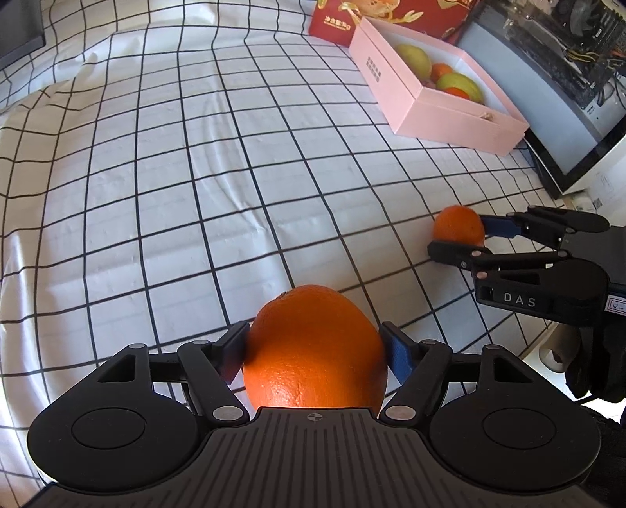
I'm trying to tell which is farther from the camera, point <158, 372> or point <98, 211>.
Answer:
I think point <98, 211>.
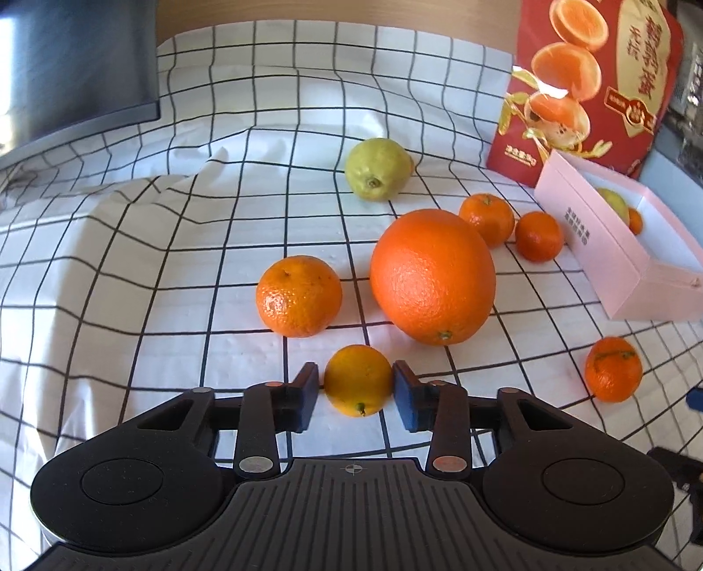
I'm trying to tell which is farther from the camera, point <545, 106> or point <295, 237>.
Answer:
I think point <545, 106>.
